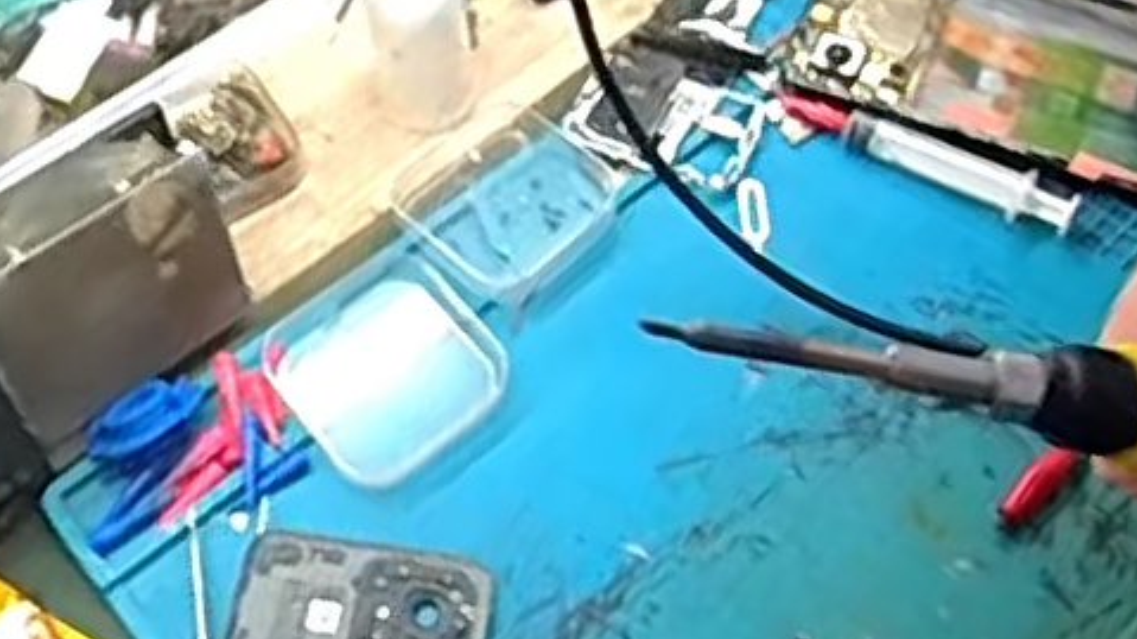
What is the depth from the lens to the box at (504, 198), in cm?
50.2
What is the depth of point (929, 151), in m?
0.498
